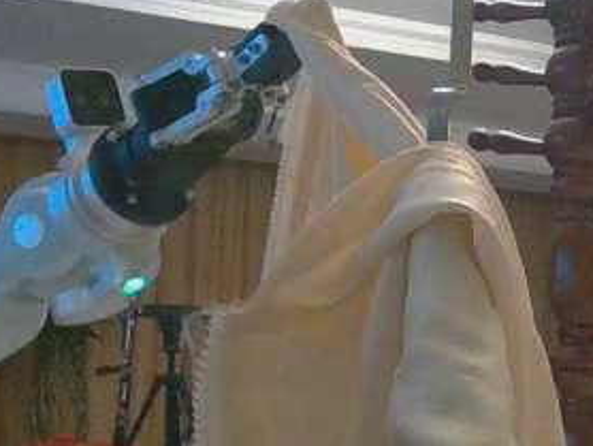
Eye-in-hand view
> Do you think point column 242, row 188 or the wooden coat stand @ column 579, row 148 is closer to the camera?
the wooden coat stand @ column 579, row 148
> Determine whether point column 589, row 118 is positioned farther from the camera than point column 235, row 195.
no
> Distance of point column 235, row 261 from the lens? No need to be exact.
roughly 5.0m
> point column 572, row 56 further than 0.48m from cam
yes
